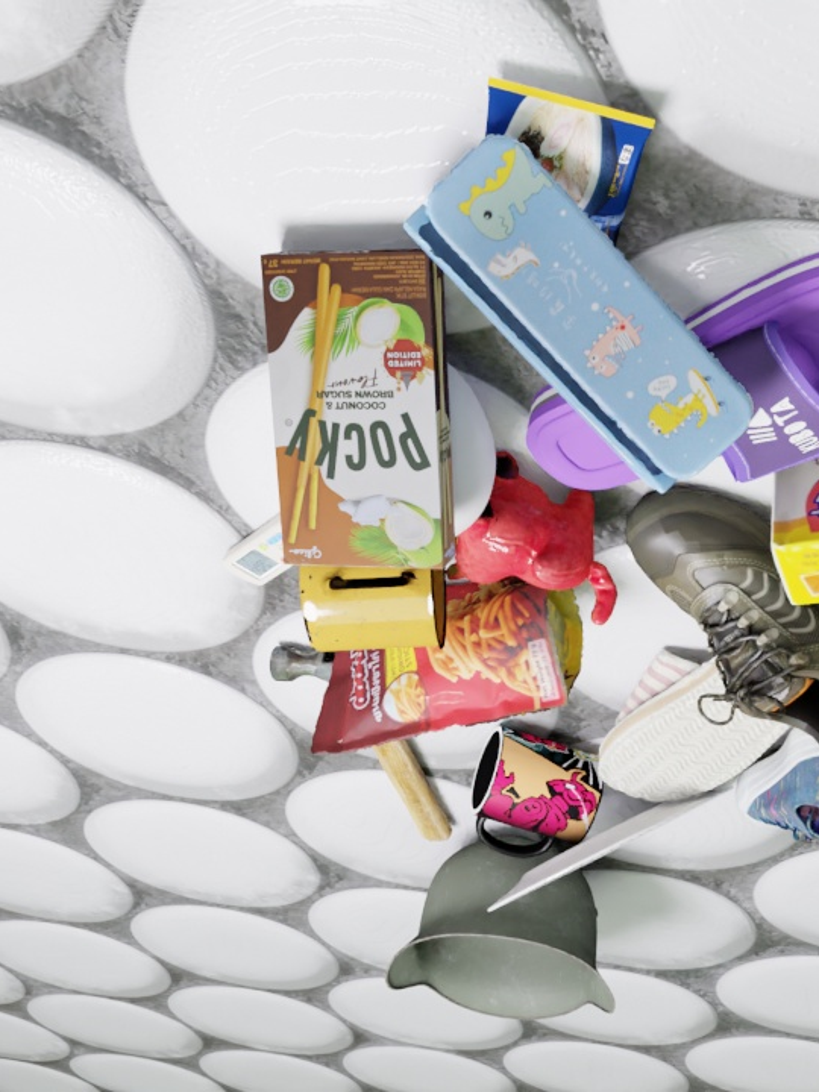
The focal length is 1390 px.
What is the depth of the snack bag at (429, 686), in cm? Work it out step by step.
Edges: (326, 689), (582, 636)
True span ≈ 19.7 cm
Apparent span = √((582 − 326)² + (689 − 636)²) = 261 px
Depth = focal length × true span / apparent span = 1390 × 19.7 / 261 = 104.9 cm
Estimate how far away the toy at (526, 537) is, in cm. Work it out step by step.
Edges: (457, 535), (614, 609)
True span ≈ 12.0 cm
Apparent span = √((614 − 457)² + (609 − 535)²) = 174 px
Depth = focal length × true span / apparent span = 1390 × 12.0 / 174 = 95.9 cm
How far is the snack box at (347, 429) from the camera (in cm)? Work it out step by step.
Edges: (349, 252), (367, 566)
True span ≈ 18.8 cm
Apparent span = √((367 − 349)² + (566 − 252)²) = 315 px
Depth = focal length × true span / apparent span = 1390 × 18.8 / 315 = 83.0 cm
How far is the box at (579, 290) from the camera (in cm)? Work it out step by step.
Edges: (448, 171), (718, 457)
True span ≈ 21.5 cm
Apparent span = √((718 − 448)² + (457 − 171)²) = 393 px
Depth = focal length × true span / apparent span = 1390 × 21.5 / 393 = 76.0 cm
